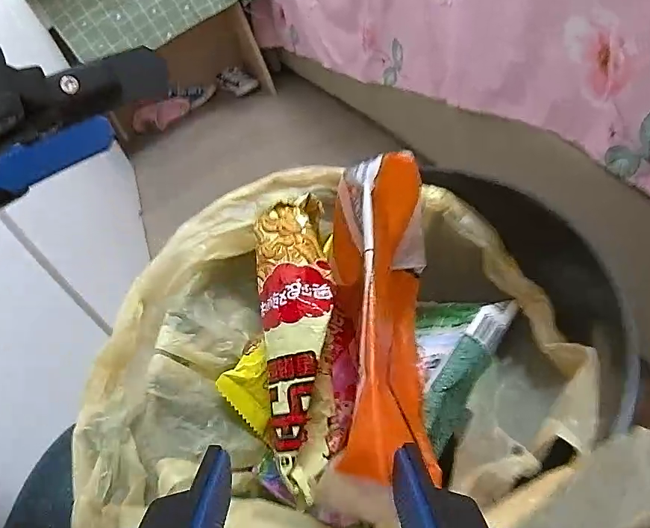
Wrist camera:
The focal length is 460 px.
The green-white packet — depth? ~24.0 centimetres
Locate a yellow-red snack wrapper with one point. (291, 334)
Locate the bin and estimate the distance from the camera (centimetres). (595, 260), 18.0 centimetres
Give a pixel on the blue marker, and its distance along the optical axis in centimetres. I can't answer that: there isn't a blue marker in the photo.
